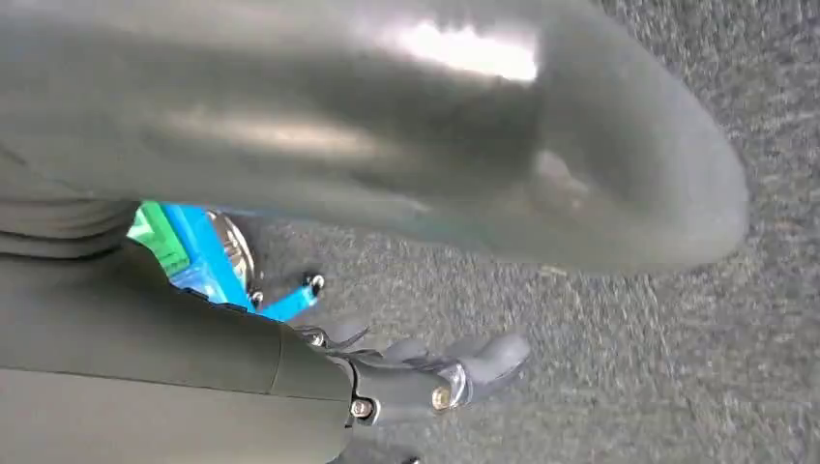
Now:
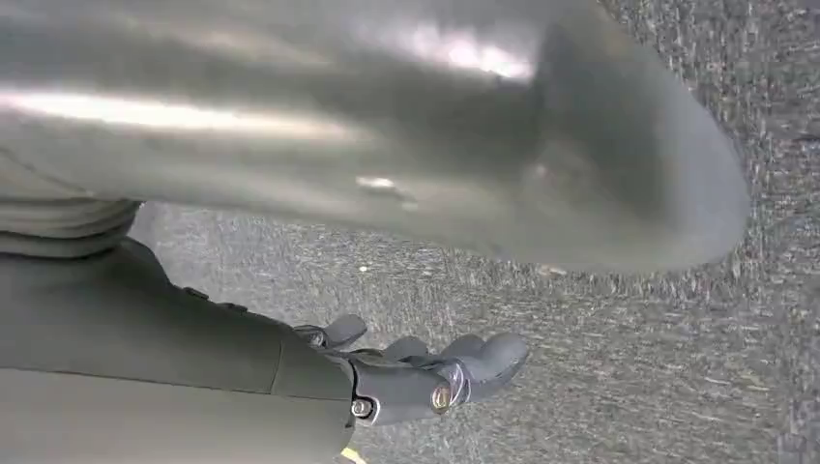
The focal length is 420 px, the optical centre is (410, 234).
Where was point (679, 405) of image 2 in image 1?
[685, 391]
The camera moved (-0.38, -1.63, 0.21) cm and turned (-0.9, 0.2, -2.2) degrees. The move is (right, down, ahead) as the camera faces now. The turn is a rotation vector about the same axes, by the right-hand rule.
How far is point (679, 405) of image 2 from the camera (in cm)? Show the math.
Same point in image 1: (685, 391)
Lens distortion: small
With the camera's turn undone = (685, 391) rotated by (0.9, -0.2, 2.2) degrees = (675, 393)
Parallax in y = 393 − 405 = -12 px
Pixels from centre = 393 − 234 = 159 px
Depth = (focal length × move down − pixels from centre × move ahead) ÷ parallax = (420 × (-1.63) − 159 × 0.21) ÷ (-12) = (-684.6 − 33.39) ÷ (-12) = -717.99 ÷ (-12) = 59.8 cm
